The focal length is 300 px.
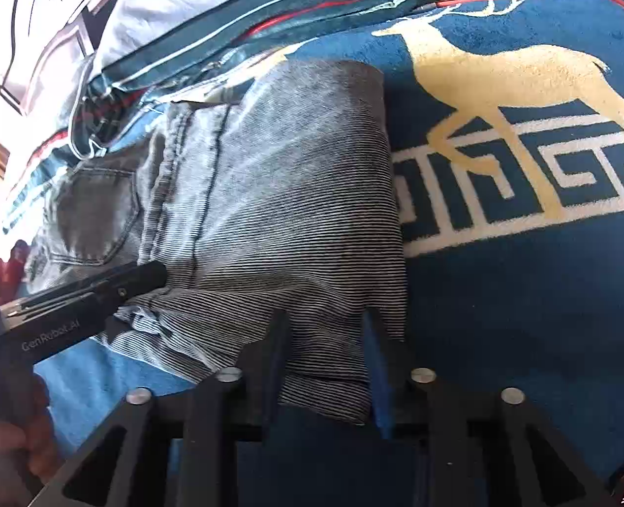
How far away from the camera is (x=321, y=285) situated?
0.121 metres

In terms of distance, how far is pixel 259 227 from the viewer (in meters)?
0.143

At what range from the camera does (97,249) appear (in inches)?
8.75

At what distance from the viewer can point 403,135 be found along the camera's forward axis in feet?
0.516

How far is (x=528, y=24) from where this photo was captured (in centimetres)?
13.7

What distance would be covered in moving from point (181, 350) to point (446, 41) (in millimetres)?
264

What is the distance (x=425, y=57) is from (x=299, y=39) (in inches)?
5.75

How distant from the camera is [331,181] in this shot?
12.7cm

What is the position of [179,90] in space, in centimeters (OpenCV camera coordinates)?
(-16.9, -20.2, 31.5)

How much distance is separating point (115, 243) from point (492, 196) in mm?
274

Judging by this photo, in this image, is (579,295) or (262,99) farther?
(262,99)

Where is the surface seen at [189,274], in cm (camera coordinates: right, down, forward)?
(-7.0, 1.2, 16.2)

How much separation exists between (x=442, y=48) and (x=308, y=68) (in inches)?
4.08

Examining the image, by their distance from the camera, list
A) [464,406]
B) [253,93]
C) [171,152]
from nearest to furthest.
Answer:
[464,406]
[253,93]
[171,152]

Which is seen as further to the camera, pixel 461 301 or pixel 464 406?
pixel 461 301

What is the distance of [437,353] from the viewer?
0.348 ft

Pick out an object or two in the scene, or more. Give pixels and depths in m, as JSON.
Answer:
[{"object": "folded leg", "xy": [296, 217], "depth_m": 0.132}]

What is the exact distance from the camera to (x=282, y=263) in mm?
131
